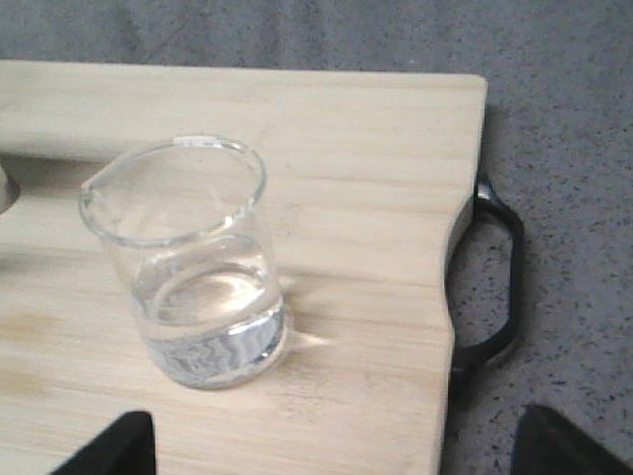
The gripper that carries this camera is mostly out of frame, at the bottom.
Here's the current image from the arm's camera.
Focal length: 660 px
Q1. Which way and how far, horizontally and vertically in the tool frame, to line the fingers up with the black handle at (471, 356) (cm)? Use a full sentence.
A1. In the tool frame, pointing the fingers straight at the black handle at (471, 356) calls for a shift of 4.1 cm right and 2.7 cm down.

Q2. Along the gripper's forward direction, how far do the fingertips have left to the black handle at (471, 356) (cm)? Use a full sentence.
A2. Depth-wise, along the approach, the black handle at (471, 356) lies in front of the fingers by 8.7 cm.

